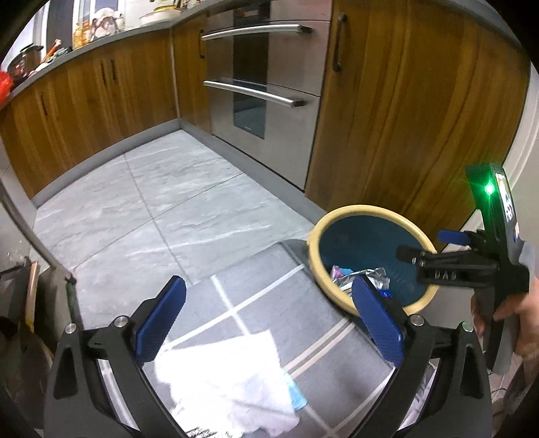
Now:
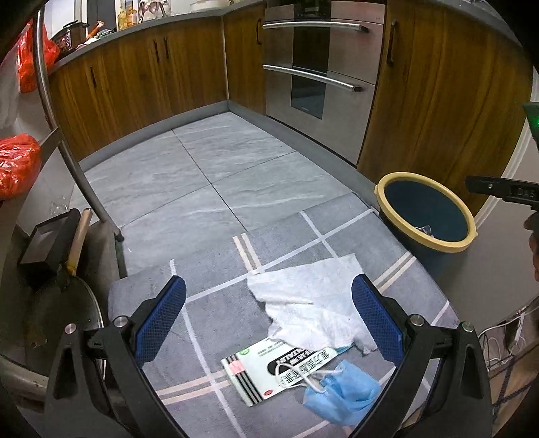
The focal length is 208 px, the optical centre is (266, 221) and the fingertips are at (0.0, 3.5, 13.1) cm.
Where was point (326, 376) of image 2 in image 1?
out of view
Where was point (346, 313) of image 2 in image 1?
[249, 401]
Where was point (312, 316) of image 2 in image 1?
[216, 400]
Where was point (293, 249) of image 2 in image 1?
[201, 324]
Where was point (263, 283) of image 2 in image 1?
[168, 364]
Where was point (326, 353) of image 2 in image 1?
[230, 434]
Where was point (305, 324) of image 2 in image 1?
[208, 407]
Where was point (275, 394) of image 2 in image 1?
out of view
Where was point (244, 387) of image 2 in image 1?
out of view
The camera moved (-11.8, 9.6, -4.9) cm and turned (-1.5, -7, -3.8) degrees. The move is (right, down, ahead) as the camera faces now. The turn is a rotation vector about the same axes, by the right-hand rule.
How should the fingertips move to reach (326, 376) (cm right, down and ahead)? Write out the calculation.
Match in image 1: out of view, so can't triangulate
Estimated depth ~ 17.2 cm
Right of the camera ~ 6.4 cm
Down from the camera ~ 16.8 cm
From the fingertips = (right, down, depth) - fingertips = (6.4, 16.8, 17.2) - (0.0, 3.5, 13.1) = (6.4, 13.3, 4.1) cm
Would the fingertips close on that exact spot? no
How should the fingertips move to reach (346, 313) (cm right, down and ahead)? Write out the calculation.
Match in image 1: (249, 401)
Lens distortion: too large to triangulate
Estimated depth ~ 24.3 cm
Right of the camera ~ 10.7 cm
Down from the camera ~ 12.2 cm
From the fingertips = (right, down, depth) - fingertips = (10.7, 12.2, 24.3) - (0.0, 3.5, 13.1) = (10.7, 8.7, 11.2) cm
Would the fingertips close on that exact spot? no
